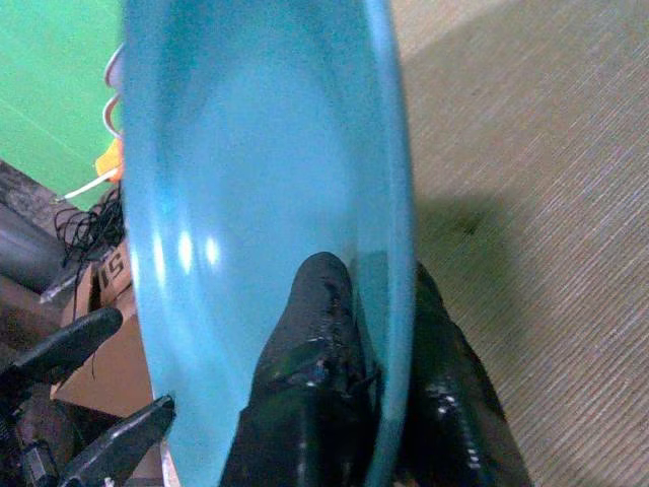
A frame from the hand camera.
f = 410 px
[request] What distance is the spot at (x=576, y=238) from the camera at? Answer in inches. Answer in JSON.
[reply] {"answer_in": 5}
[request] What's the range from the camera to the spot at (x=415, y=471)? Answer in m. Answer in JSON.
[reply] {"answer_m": 0.06}
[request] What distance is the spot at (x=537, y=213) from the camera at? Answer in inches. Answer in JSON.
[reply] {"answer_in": 5}
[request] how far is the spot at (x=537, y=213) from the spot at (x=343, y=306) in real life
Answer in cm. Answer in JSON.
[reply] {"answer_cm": 10}
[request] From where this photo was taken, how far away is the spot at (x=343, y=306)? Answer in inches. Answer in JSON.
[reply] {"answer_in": 3}
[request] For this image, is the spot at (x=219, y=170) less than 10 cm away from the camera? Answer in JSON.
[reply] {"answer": false}
